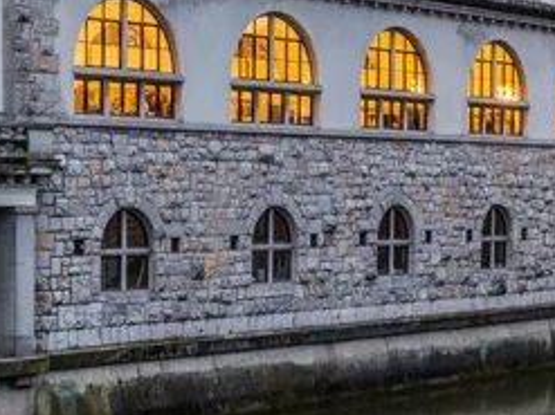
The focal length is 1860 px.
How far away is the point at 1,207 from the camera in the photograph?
3019 centimetres

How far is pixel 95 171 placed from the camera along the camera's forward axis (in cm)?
3179

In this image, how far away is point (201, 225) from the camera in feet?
111

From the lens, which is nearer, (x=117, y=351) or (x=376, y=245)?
(x=117, y=351)

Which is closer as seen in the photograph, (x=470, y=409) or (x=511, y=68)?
(x=470, y=409)

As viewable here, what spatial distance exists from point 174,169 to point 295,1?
5.00m

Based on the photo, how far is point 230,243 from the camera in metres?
34.7

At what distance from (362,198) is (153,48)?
683 cm

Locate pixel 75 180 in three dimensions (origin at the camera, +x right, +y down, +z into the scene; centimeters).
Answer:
(-342, -46, 3139)

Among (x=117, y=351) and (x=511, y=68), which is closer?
(x=117, y=351)

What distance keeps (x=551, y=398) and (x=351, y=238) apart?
207 inches

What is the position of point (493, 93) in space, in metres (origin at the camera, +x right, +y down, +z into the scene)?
(4.96, -2.63, 42.63)

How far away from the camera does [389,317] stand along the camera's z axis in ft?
127

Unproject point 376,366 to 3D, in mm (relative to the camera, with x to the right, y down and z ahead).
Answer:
(1993, 3214, 37519)

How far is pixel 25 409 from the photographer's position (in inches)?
1181

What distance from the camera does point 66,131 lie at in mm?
31239

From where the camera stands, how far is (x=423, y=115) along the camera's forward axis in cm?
4051

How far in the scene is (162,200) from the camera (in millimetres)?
33155

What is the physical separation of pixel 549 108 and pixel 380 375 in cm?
990

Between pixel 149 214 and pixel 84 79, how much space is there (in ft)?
8.97

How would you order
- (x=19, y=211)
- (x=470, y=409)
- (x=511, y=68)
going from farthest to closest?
1. (x=511, y=68)
2. (x=470, y=409)
3. (x=19, y=211)

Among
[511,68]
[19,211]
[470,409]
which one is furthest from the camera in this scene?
[511,68]

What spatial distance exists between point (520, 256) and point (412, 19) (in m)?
6.61
